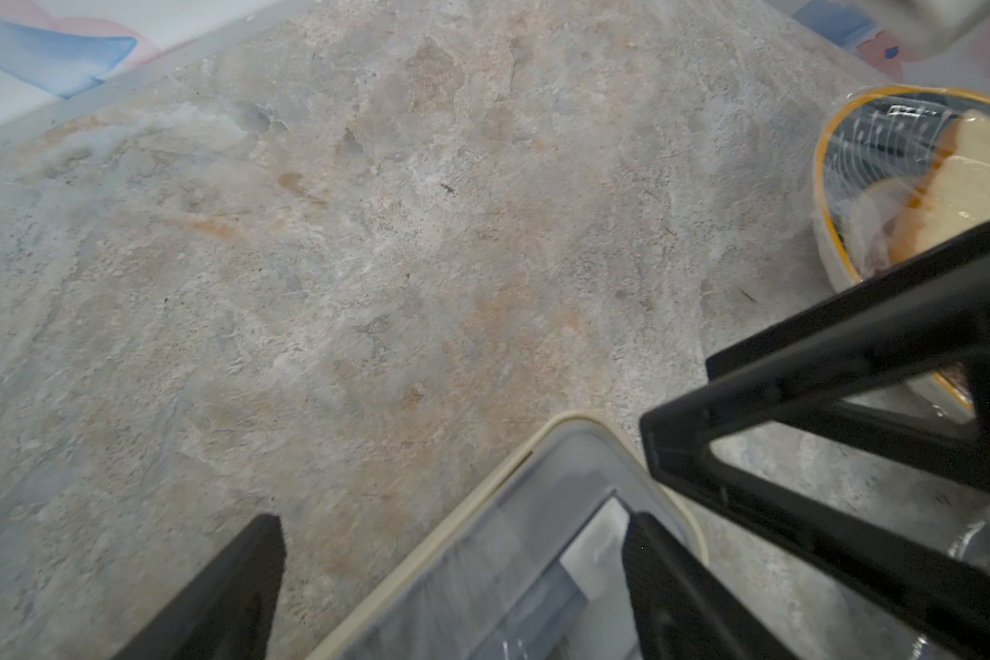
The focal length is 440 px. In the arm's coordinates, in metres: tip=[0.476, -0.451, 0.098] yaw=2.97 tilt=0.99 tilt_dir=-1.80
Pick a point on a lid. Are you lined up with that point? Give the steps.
Lid: at (524, 534)
Going straight down, the gripper lands at: (441, 537)
Offset right in the picture ≈ 0.018 m
Offset up in the picture ≈ -0.001 m
Picture right, in the arm's axes = (cos(yaw), sin(yaw)) = (cos(2.97), sin(2.97)) = (-0.985, 0.171)
Picture up, in the arm's axes = (-sin(yaw), cos(yaw)) = (-0.171, -0.985)
Move = offset right * picture right + offset up * picture up = 0.018 * (-0.985, 0.171) + (-0.001) * (-0.171, -0.985) = (-0.018, 0.004) m
Target = tip + move = (0.476, -0.451) + (-0.018, 0.004) = (0.458, -0.447) m
Length of the move = sqrt((-0.018)^2 + 0.004^2) = 0.018 m
Lined up (within 0.02 m)? 0.018 < 0.02, so yes
